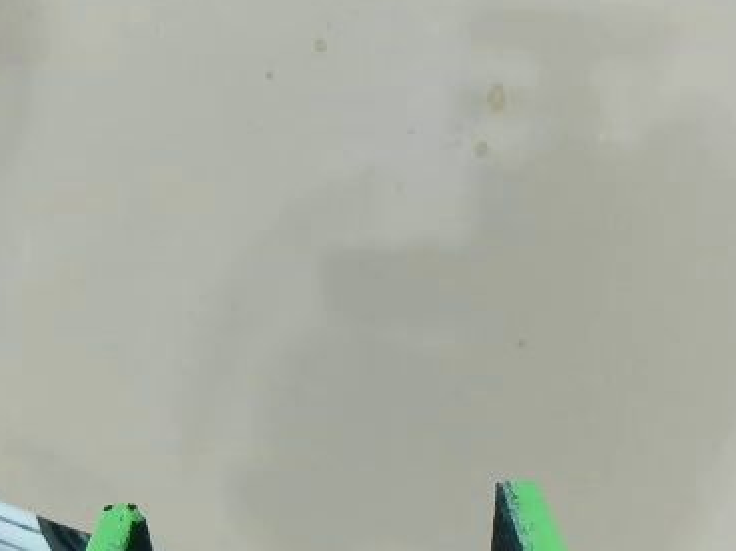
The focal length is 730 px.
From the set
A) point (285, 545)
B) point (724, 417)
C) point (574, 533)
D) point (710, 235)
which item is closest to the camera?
point (710, 235)

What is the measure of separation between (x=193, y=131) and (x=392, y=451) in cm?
18.2

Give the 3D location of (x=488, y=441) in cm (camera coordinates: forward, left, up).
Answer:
(34.5, -5.9, -8.0)

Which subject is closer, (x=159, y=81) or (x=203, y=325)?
(x=159, y=81)

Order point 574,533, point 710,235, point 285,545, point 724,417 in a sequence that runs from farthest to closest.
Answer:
point 285,545
point 574,533
point 724,417
point 710,235

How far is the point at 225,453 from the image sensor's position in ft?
1.205

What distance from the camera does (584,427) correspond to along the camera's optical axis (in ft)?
1.102

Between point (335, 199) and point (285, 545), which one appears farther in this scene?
point (285, 545)

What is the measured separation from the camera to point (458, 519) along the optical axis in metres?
0.359

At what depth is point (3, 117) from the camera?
33.4 cm

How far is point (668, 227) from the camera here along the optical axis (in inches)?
12.03

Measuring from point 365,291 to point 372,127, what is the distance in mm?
75

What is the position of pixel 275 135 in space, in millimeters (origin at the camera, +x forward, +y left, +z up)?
(320, 40, 63)

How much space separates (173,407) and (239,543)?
0.089m

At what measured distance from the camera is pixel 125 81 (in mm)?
322

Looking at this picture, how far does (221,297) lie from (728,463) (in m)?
0.268

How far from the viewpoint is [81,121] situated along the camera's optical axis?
330 millimetres

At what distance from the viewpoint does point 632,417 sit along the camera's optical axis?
1.087ft

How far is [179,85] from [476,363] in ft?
0.617

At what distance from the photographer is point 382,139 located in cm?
31.5

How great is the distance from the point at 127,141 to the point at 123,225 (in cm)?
4.2

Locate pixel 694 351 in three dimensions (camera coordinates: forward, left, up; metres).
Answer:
(0.318, -0.154, -0.032)
